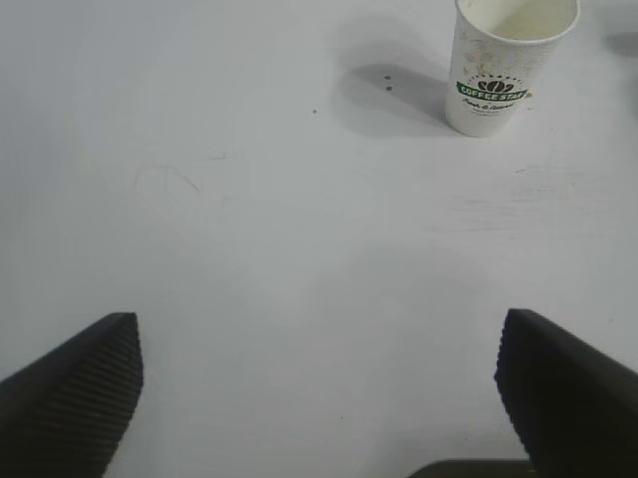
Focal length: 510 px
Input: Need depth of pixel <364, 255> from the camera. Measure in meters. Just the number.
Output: 0.410
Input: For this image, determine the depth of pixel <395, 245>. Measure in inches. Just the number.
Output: 16.3
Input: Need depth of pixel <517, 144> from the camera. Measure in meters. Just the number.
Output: 0.464
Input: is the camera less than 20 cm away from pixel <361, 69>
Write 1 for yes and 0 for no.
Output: 0
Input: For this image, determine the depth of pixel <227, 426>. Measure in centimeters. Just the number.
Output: 34.8
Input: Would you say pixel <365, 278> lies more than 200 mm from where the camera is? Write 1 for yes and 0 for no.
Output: 1
